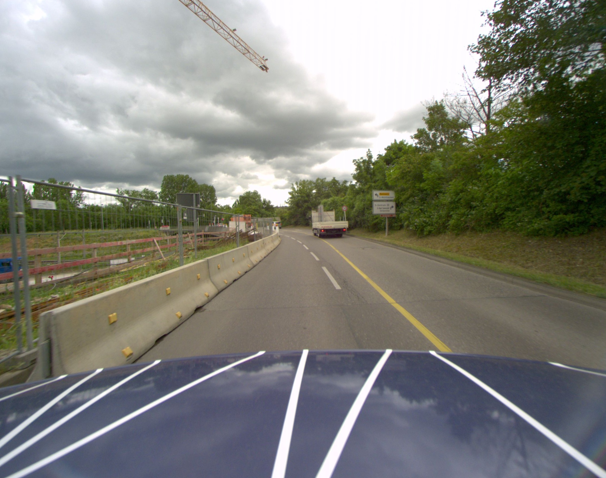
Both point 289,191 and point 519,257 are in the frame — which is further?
point 289,191

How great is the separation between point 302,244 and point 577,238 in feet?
48.2

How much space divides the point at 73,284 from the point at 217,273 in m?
5.30

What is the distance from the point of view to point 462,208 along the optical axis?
11871 mm

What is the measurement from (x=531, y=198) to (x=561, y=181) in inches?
31.7

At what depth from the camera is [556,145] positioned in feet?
20.5

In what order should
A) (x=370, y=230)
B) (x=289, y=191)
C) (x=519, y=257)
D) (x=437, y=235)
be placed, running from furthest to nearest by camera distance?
(x=289, y=191) → (x=370, y=230) → (x=437, y=235) → (x=519, y=257)

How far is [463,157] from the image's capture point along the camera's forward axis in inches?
462

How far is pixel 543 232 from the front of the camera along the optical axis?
281 inches

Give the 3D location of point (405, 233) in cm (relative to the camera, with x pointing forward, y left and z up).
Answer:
(1606, -673, 35)

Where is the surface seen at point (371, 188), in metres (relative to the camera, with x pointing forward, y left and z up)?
(25.72, -7.20, 5.34)

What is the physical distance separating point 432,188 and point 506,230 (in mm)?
5902

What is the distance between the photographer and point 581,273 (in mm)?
5705

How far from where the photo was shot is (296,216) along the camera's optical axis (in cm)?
5488

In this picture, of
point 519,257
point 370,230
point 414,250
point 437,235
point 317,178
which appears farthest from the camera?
point 317,178

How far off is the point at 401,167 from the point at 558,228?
10543 millimetres

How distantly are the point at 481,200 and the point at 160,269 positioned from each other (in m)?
12.6

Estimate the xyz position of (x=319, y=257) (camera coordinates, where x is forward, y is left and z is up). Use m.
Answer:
(11.65, -0.77, -0.87)

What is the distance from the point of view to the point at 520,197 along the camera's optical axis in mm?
7847

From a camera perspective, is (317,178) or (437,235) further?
(317,178)

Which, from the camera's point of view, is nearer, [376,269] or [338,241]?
[376,269]

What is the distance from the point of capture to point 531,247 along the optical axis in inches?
299

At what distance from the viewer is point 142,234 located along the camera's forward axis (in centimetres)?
6274
